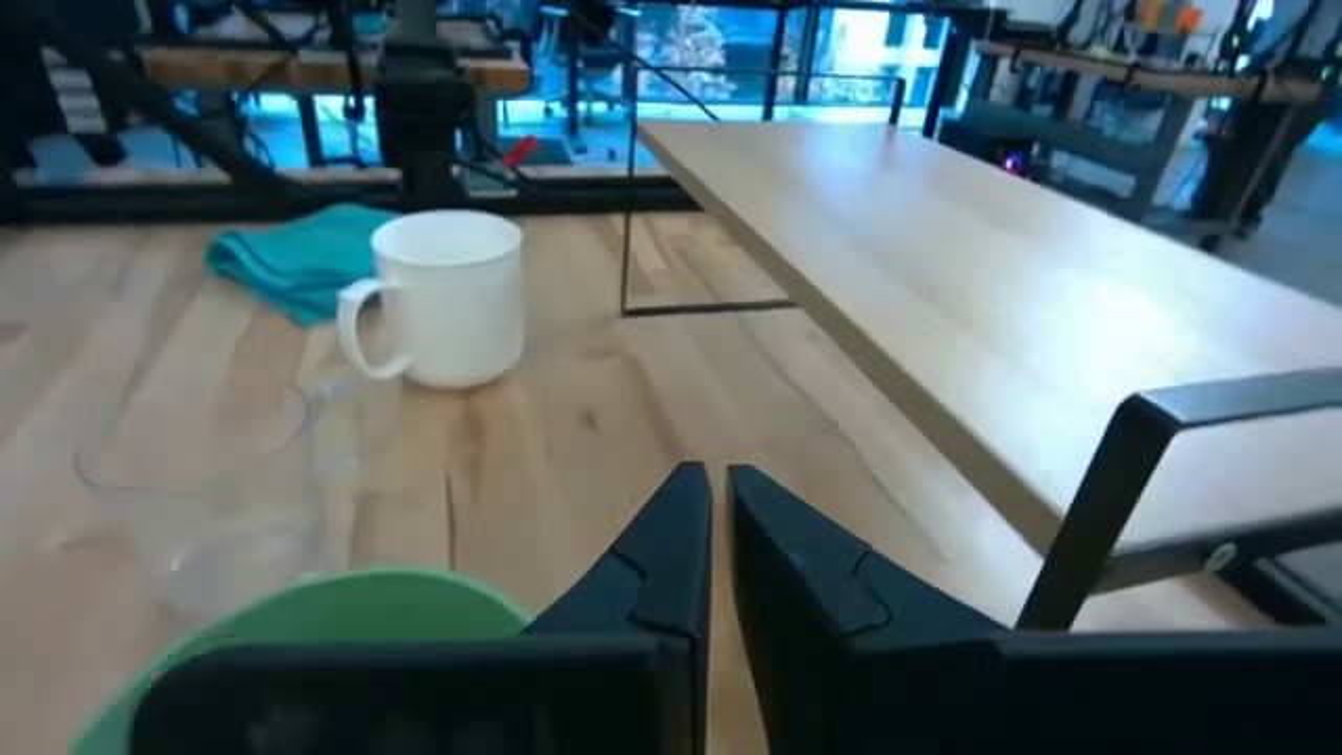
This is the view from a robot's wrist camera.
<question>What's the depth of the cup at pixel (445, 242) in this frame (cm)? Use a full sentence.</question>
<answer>The depth of the cup at pixel (445, 242) is 42.1 cm.</answer>
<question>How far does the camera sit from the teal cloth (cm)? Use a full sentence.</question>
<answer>The teal cloth has a depth from the camera of 54.0 cm.</answer>
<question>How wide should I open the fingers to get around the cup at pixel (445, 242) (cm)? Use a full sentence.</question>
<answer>The cup at pixel (445, 242) is approximately 10.1 cm in width.</answer>
